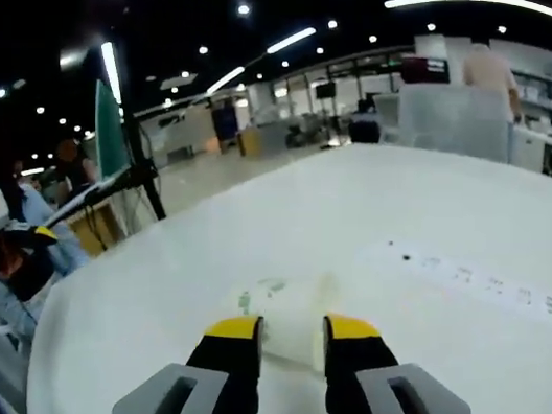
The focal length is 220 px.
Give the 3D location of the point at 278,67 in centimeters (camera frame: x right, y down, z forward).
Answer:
(1.0, -367.8, 500.1)

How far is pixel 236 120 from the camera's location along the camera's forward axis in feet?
18.54

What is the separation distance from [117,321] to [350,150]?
0.84 m

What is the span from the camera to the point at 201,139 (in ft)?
19.18

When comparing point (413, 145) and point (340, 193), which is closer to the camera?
point (340, 193)

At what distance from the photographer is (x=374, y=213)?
13.01 inches

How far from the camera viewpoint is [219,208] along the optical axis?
0.50 m

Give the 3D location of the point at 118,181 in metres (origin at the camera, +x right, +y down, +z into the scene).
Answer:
(-0.386, -0.067, 0.440)

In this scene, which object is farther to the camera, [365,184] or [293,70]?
[293,70]

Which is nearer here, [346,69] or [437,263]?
[437,263]

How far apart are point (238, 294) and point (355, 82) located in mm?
5817

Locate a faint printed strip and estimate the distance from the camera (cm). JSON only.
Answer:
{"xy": [467, 275], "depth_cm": 16.2}

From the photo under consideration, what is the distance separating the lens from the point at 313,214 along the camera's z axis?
1.218 feet

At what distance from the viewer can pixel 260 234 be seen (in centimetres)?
34.7

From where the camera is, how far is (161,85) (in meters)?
4.42

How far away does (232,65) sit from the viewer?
4.75 metres

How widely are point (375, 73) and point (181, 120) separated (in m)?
5.29

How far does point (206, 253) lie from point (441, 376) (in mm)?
334
